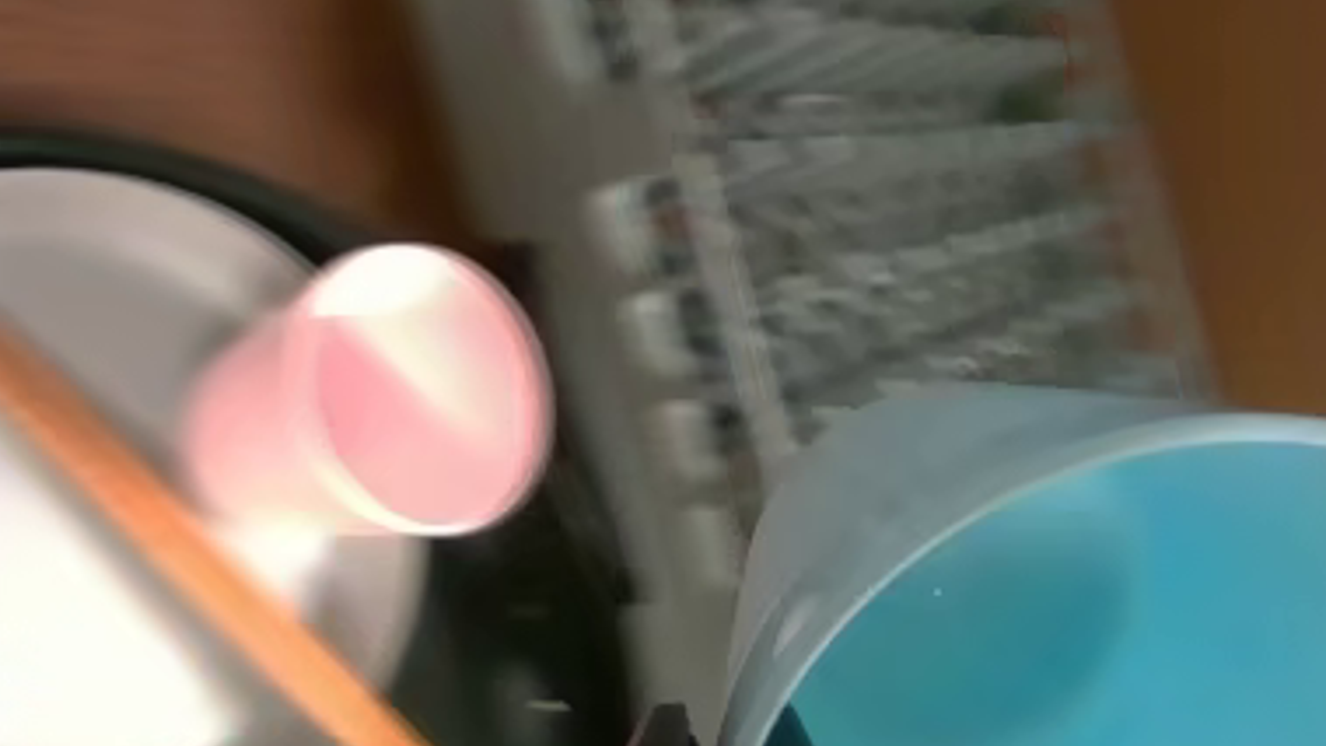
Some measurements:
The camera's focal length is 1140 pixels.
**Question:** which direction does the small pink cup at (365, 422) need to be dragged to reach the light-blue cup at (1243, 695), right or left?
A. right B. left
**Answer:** A

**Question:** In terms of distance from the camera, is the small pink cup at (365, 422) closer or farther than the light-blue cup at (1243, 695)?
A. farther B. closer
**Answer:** A

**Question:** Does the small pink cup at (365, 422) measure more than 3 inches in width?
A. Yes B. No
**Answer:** A

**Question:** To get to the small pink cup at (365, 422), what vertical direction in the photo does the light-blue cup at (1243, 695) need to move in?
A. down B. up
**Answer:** B

